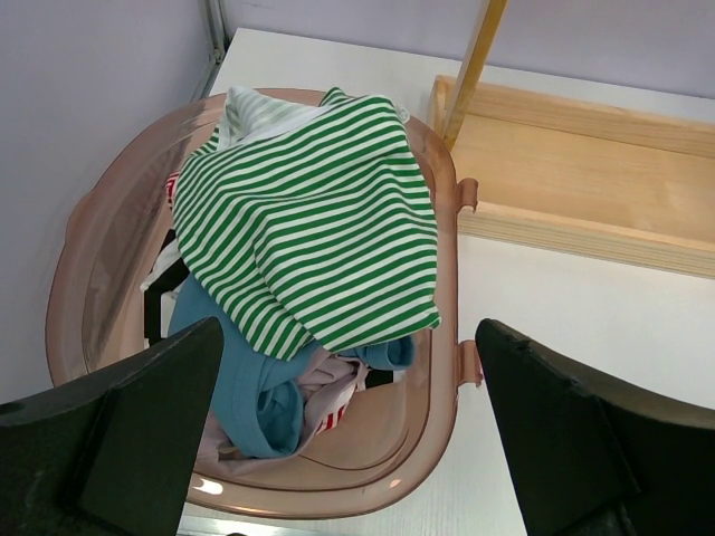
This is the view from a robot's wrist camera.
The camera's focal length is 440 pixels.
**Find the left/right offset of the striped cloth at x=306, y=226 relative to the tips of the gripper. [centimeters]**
Left by 3.8 cm.

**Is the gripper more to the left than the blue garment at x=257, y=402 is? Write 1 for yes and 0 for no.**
0

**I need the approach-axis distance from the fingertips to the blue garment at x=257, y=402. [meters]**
Approx. 0.061 m.

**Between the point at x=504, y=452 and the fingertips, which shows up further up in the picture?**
The fingertips.

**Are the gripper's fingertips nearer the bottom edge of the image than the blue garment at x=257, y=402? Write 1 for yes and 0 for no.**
0.

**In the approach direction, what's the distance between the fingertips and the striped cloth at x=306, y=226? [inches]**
Approx. 6.0 in.

